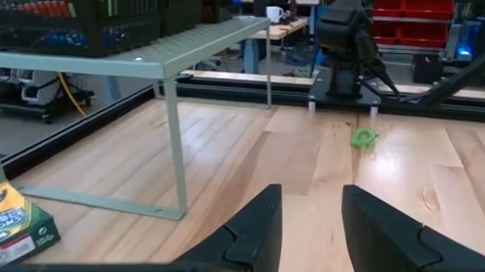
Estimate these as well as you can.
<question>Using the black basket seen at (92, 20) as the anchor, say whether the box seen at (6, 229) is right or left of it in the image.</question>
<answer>left</answer>
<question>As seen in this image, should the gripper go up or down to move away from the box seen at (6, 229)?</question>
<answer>up</answer>
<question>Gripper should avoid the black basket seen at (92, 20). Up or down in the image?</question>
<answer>down</answer>
